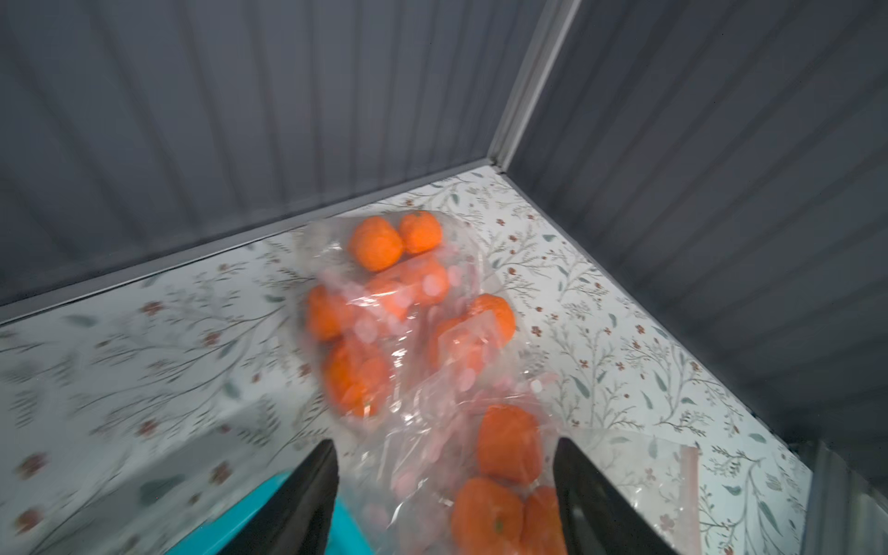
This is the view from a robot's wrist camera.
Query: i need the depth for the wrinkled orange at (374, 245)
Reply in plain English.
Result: From where the picture was taken, the wrinkled orange at (374, 245) is about 39.3 centimeters away.
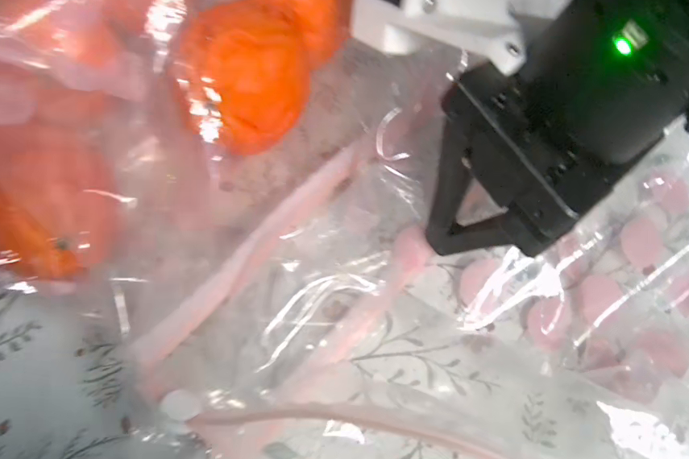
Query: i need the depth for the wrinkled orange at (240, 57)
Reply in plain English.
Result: From where the picture was taken, the wrinkled orange at (240, 57) is about 26.9 centimeters away.
